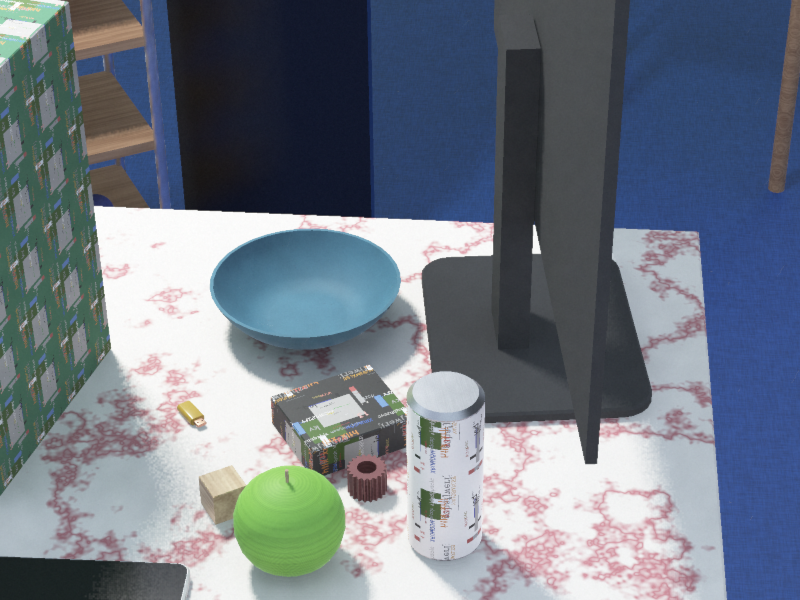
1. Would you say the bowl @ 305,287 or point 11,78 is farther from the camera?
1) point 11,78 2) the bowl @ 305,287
2)
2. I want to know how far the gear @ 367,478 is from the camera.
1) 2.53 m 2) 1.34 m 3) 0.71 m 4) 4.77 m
2)
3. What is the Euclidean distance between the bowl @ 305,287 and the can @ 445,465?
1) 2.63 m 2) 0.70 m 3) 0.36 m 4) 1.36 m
3)
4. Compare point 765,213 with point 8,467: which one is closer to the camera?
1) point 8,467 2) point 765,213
1)
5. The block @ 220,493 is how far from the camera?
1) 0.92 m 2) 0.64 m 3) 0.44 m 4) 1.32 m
4)
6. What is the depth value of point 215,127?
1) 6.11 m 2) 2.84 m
2)
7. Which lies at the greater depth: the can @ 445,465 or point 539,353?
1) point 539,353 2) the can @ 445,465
1)
